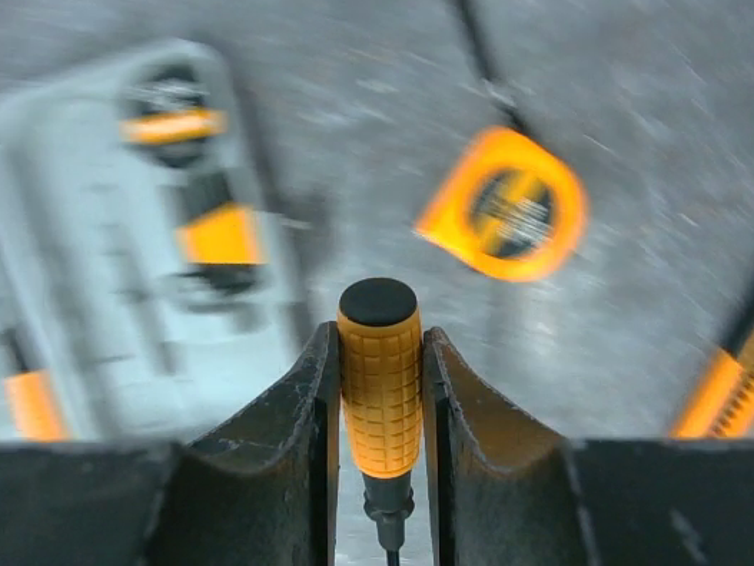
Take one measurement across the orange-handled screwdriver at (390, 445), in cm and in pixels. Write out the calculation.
Physical size ≈ 1.8 cm
Opposite edges: (350, 448), (417, 443)
Size in pixels = sqrt((417 - 350)^2 + (448 - 443)^2) = 67 px
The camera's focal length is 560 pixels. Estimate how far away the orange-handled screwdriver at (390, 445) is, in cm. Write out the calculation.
Distance from the camera = focal length * physical size / size in pixels = 560 * 1.8 / 67 = 15.0 cm
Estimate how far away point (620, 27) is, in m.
0.242
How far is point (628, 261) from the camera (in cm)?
26.0
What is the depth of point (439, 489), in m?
0.102
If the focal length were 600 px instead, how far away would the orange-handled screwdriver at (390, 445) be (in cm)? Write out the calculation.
Distance from the camera = focal length * physical size / size in pixels = 600 * 1.8 / 67 = 16.1 cm
